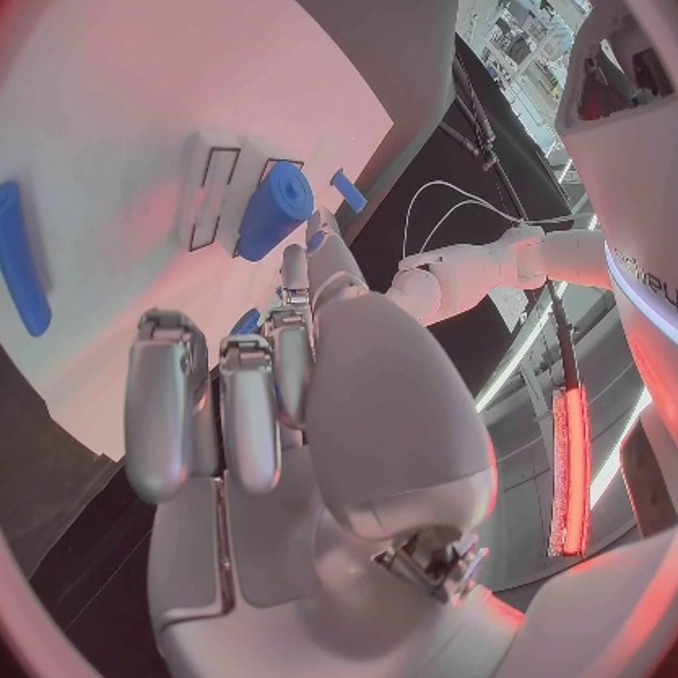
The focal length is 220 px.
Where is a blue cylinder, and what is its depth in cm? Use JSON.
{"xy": [283, 199], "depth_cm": 11.7}
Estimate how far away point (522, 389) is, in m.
2.635
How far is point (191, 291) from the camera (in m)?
0.155
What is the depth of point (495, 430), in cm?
273.6
